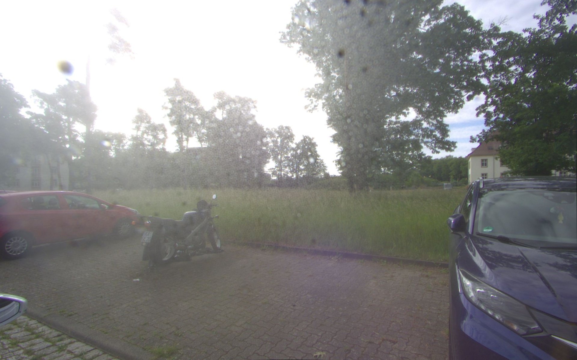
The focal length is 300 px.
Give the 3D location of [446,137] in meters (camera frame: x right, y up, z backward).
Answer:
(13.51, 3.94, -25.38)

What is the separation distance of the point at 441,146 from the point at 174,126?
45360 millimetres

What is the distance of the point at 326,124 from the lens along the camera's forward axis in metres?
29.2

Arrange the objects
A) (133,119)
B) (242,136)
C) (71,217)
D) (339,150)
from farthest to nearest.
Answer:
(133,119)
(242,136)
(339,150)
(71,217)

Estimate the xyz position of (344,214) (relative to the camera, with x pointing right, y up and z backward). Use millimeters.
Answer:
(1429, -706, -7582)

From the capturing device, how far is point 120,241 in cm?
831

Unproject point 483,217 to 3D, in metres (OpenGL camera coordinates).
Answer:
(1.88, -0.29, -2.83)

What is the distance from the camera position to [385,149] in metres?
24.7

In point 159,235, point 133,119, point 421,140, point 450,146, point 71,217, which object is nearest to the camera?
point 159,235

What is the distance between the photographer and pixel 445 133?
24.6 metres

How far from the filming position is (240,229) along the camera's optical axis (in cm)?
826

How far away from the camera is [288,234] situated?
7.33 meters

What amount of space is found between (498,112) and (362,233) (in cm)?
4573

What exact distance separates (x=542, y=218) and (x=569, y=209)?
5.55 ft

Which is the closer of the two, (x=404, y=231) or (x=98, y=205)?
(x=404, y=231)

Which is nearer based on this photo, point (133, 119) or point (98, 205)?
point (98, 205)

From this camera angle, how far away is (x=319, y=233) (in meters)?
7.26

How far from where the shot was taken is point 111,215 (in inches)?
334

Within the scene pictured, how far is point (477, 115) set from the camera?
45.1 m

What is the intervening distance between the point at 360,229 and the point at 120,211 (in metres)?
6.94

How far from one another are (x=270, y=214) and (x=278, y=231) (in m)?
0.80

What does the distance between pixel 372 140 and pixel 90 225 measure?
715 inches

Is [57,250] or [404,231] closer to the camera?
[404,231]
